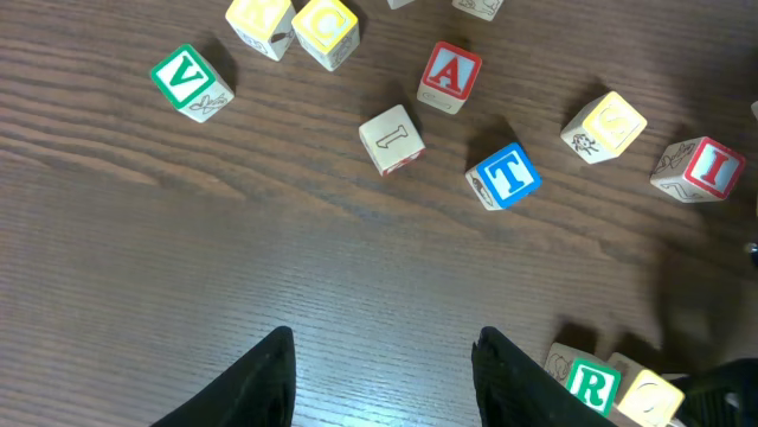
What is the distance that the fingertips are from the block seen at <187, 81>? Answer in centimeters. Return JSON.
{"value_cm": 21}

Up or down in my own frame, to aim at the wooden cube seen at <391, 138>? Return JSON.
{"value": "up"}

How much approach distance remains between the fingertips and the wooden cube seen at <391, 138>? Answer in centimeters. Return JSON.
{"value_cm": 15}

